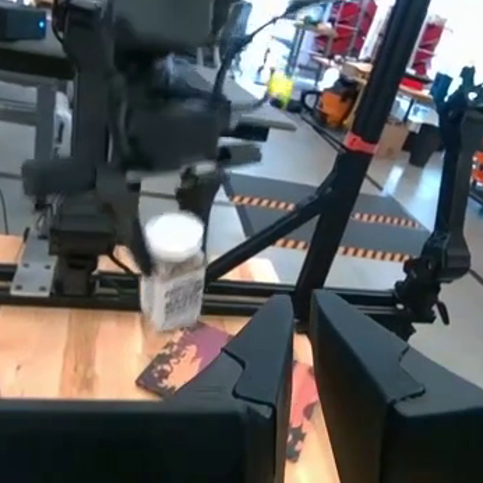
How far to go forward till I'm level with the white-lidded jar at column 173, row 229? Tell me briefly.
Answer: Approx. 24.0cm.
From the jaws, how far left or right is the white-lidded jar? Tell me briefly.
Answer: Maybe 7.6cm to the left.
